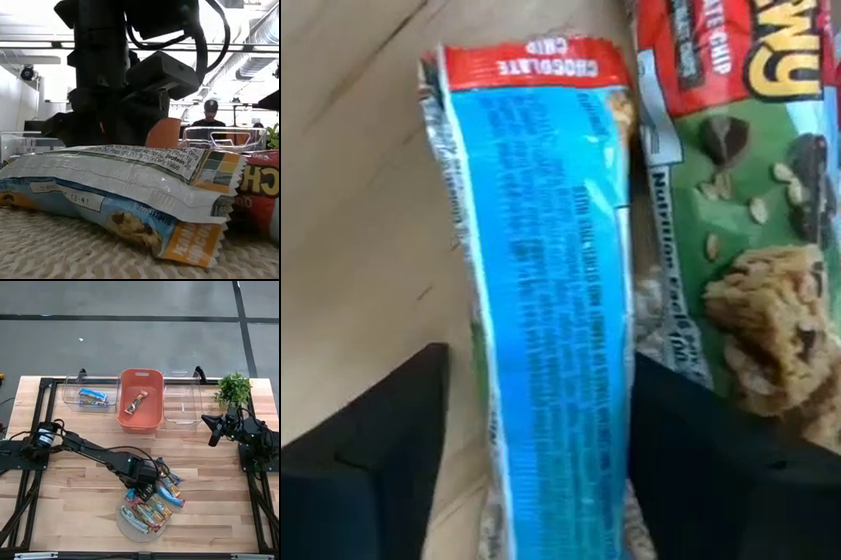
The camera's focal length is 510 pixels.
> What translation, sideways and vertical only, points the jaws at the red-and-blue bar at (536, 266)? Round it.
Left by 0 centimetres, up by 3 centimetres.
